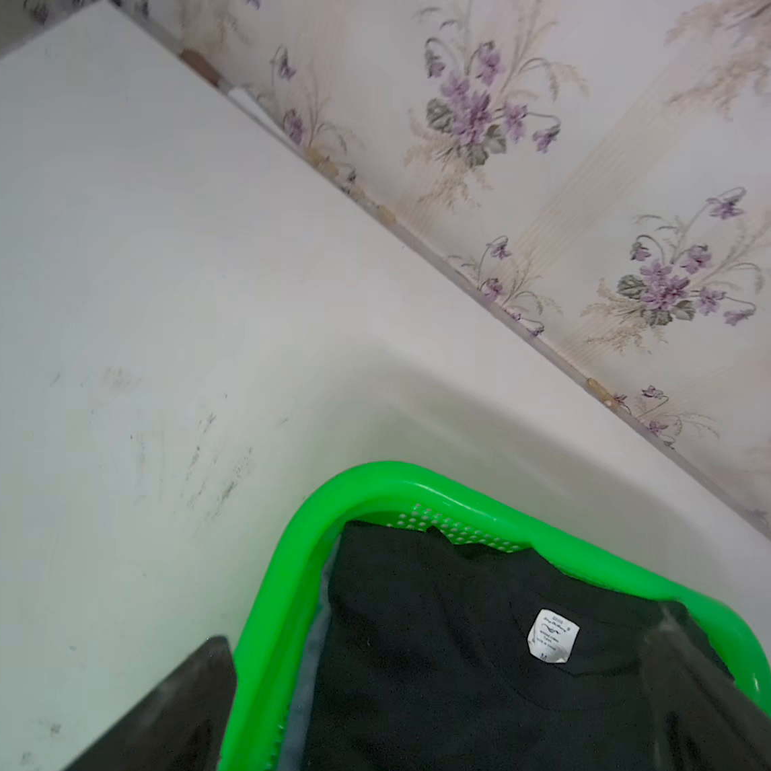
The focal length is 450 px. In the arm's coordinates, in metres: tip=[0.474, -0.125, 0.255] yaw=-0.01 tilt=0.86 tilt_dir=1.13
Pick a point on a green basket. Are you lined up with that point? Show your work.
Green basket: at (397, 494)
Spot straight below the gripper: (307, 587)
Offset right in the picture ~ 0.044 m
Offset up in the picture ~ 0.046 m
Picture right, in the arm's axes = (cos(yaw), sin(yaw)) = (cos(-0.01), sin(-0.01)) = (1.000, -0.010)
Picture up, in the arm's axes = (-sin(yaw), cos(yaw)) = (0.010, 1.000)
Move = offset right * picture right + offset up * picture up = 0.044 * (1.000, -0.010) + 0.046 * (0.010, 1.000) = (0.044, 0.046) m
New position = tip + move = (0.474, -0.125) + (0.044, 0.046) = (0.518, -0.079) m
Distance to move = sqrt(0.044**2 + 0.046**2) = 0.064 m
Lined up (within 0.02 m)? 0.064 >= 0.02, so no
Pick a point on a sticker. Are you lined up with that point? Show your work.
Sticker: at (554, 632)
Spot straight below the gripper: (307, 587)
Offset right in the picture ~ 0.176 m
Offset up in the picture ~ -0.036 m
Picture right, in the arm's axes = (cos(yaw), sin(yaw)) = (cos(-0.01), sin(-0.01)) = (1.000, -0.010)
Picture up, in the arm's axes = (-sin(yaw), cos(yaw)) = (0.010, 1.000)
Move = offset right * picture right + offset up * picture up = 0.176 * (1.000, -0.010) + (-0.036) * (0.010, 1.000) = (0.176, -0.038) m
New position = tip + move = (0.474, -0.125) + (0.176, -0.038) = (0.650, -0.163) m
Distance to move = sqrt(0.176**2 + (-0.038)**2) = 0.180 m
Lined up (within 0.02 m)? 0.180 >= 0.02, so no
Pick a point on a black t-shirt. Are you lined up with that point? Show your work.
Black t-shirt: at (447, 718)
Spot straight below the gripper: (307, 587)
Offset right in the picture ~ 0.096 m
Offset up in the picture ~ -0.078 m
Picture right, in the arm's axes = (cos(yaw), sin(yaw)) = (cos(-0.01), sin(-0.01)) = (1.000, -0.010)
Picture up, in the arm's axes = (-sin(yaw), cos(yaw)) = (0.010, 1.000)
Move = offset right * picture right + offset up * picture up = 0.096 * (1.000, -0.010) + (-0.078) * (0.010, 1.000) = (0.095, -0.079) m
New position = tip + move = (0.474, -0.125) + (0.095, -0.079) = (0.569, -0.204) m
Distance to move = sqrt(0.095**2 + (-0.079)**2) = 0.124 m
Lined up (within 0.02 m)? 0.124 >= 0.02, so no
